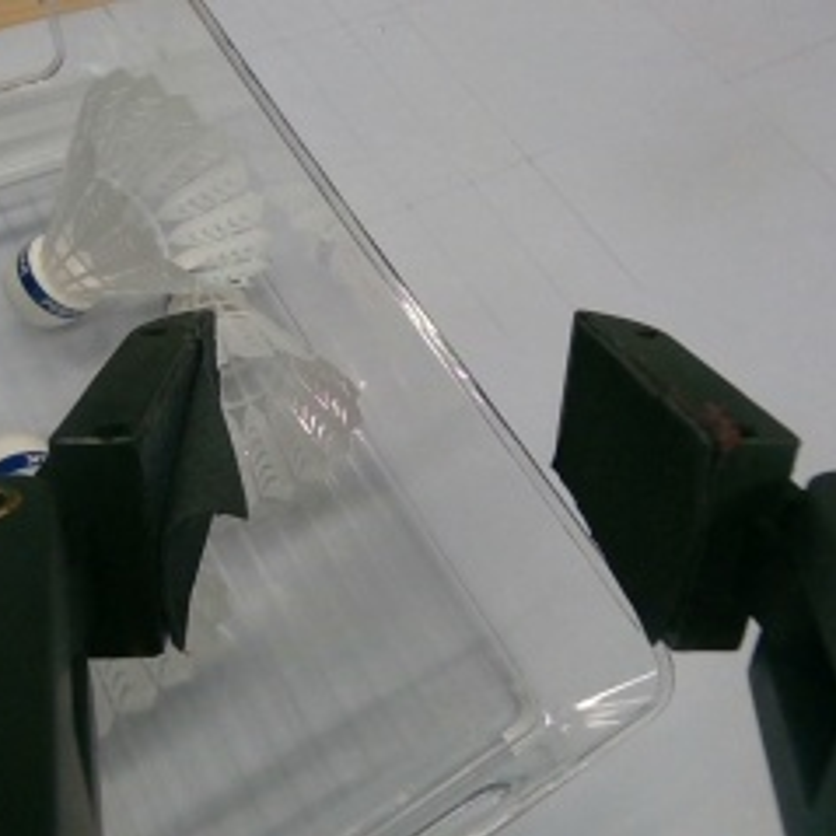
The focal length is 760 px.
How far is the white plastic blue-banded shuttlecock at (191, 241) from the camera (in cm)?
20.3
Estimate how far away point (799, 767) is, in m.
0.07
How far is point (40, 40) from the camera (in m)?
0.31
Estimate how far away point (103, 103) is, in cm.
19.6
